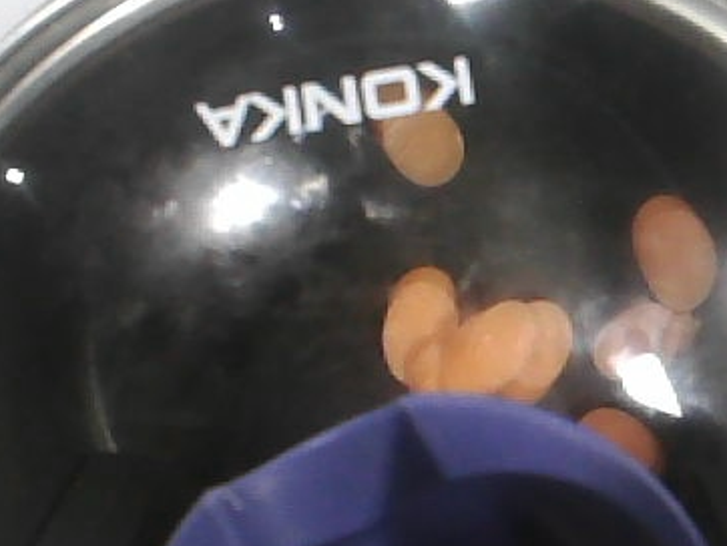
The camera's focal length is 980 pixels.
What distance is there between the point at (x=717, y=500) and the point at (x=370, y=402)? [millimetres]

135 mm

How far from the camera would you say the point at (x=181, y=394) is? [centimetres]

23.1 cm

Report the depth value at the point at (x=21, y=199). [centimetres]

18.1 cm

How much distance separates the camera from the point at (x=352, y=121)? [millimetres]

214 mm

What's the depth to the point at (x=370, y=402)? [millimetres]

230 mm

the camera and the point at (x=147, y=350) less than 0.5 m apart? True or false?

true

